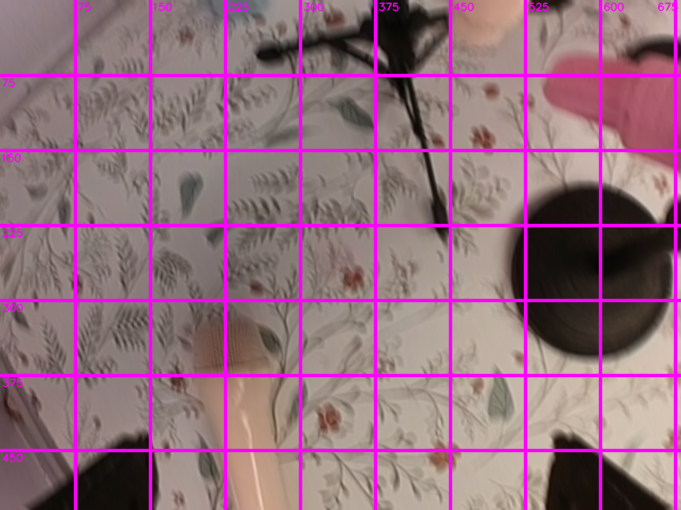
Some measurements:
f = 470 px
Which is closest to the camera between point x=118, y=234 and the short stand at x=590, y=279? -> the short stand at x=590, y=279
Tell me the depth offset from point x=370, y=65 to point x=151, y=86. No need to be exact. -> 5 centimeters
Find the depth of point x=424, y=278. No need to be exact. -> 29 centimeters
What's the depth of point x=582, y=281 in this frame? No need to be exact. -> 26 centimeters
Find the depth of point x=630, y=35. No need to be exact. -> 30 centimeters
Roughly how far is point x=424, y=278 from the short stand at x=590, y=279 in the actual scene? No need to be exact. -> 11 centimeters
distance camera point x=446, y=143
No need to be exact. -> 31 centimeters
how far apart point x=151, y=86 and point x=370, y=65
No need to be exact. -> 18 centimeters
